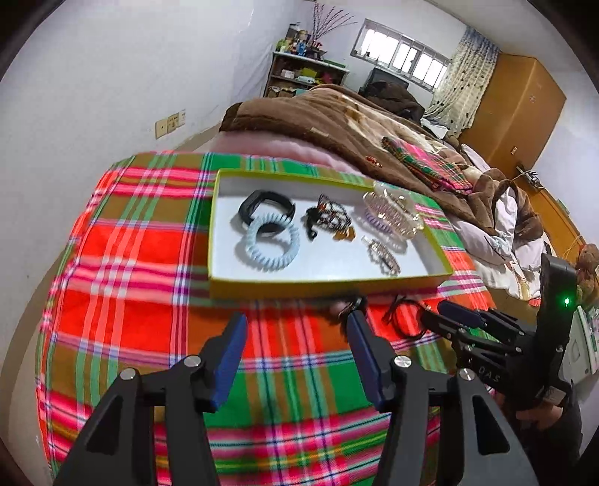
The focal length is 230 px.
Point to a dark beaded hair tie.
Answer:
[350,305]

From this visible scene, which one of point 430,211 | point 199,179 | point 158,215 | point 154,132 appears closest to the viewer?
point 158,215

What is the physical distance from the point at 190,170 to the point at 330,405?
316mm

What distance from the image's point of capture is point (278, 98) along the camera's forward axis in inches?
20.94

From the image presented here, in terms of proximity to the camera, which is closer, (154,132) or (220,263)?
(220,263)

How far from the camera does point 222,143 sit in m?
0.455

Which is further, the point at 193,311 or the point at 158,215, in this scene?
the point at 158,215

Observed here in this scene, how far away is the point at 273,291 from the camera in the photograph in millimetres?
178

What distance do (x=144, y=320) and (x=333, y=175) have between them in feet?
1.078

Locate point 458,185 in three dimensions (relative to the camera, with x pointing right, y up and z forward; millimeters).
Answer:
(644, 285, 711)

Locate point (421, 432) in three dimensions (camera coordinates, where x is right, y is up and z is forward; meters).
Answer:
(0.035, -0.049, 0.043)

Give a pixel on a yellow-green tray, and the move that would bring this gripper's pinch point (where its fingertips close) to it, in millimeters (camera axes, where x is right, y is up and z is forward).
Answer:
[326,286], offset (25, 11, 57)

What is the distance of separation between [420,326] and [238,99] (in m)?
1.908

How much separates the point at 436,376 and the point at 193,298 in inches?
6.83

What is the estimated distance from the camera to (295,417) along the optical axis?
138 millimetres

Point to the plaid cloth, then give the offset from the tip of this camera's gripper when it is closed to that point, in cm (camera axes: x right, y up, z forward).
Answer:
[150,299], offset (-11.9, 0.0, 2.9)

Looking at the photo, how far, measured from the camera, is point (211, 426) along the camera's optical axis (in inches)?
4.68

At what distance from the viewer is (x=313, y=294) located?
196 millimetres

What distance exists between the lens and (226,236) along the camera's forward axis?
0.224m

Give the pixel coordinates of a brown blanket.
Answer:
[337,123]

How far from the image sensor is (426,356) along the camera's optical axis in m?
0.195
